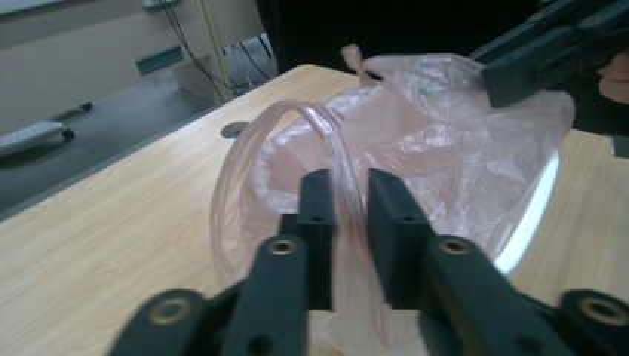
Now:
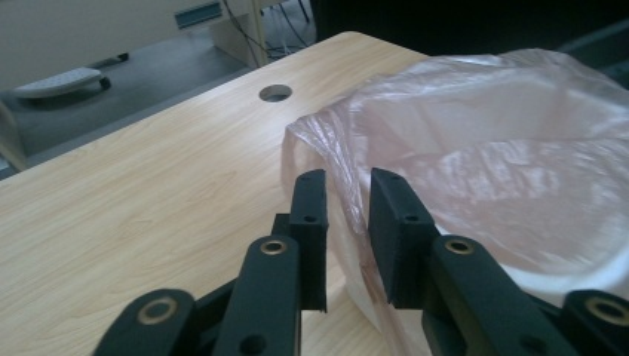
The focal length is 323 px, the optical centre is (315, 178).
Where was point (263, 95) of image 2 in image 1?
[225, 133]
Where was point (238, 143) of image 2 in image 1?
[202, 181]
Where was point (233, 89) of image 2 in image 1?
[195, 130]
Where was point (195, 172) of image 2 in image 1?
[160, 215]
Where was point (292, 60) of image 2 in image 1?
[252, 96]
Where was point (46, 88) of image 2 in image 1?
[4, 145]
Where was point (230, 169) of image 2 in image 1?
[196, 208]
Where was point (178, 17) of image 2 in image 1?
[139, 64]
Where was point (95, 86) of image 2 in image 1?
[58, 139]
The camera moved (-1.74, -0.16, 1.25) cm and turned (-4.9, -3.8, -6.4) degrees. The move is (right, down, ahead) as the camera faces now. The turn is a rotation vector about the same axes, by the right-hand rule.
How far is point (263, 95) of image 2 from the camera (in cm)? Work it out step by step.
Match in image 1: (225, 133)
Lens distortion: small
Corrected for the turn = (225, 133) rotated by (4.9, 3.8, 6.4) degrees = (253, 97)
Parallax in x = 253 - 263 = -10 px
Pixels from centre = 253 - 315 = -62 px
Depth = (focal length * move right - pixels from centre * move ahead) / parallax = (323 * (-1.74) - (-62) * 1.25) / (-10) = (-562.02 - (-77.5)) / (-10) = -484.52 / (-10) = 48.5 cm
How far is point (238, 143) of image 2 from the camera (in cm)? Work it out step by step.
Match in image 1: (202, 181)
Lens distortion: small
Corrected for the turn = (202, 181) rotated by (4.9, 3.8, 6.4) degrees = (227, 142)
Parallax in x = 227 - 238 = -11 px
Pixels from centre = 227 - 315 = -88 px
Depth = (focal length * move right - pixels from centre * move ahead) / parallax = (323 * (-1.74) - (-88) * 1.25) / (-11) = (-562.02 - (-110)) / (-11) = -452.02 / (-11) = 41.1 cm
